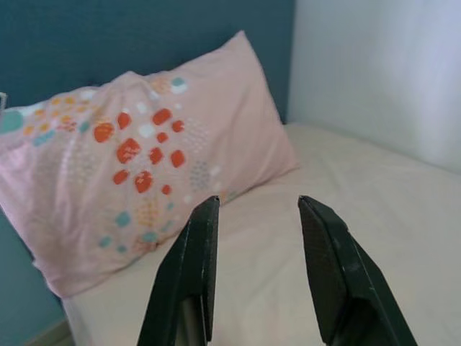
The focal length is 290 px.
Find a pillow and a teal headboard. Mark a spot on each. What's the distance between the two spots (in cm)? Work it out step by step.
Pillow: pixel (108, 166), depth ~ 49.5 cm
Teal headboard: pixel (63, 53), depth ~ 53.9 cm
Gap in the image plane ~ 23.5 cm
Depth gap = 53.9 - 49.5 = 4.4 cm
Total distance = sqrt(gap in the image plane**2 + depth gap**2) = sqrt(23.5**2 + 4.4**2) = 23.9 cm
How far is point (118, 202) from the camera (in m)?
0.512
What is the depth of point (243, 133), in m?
0.662
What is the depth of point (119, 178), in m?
0.506
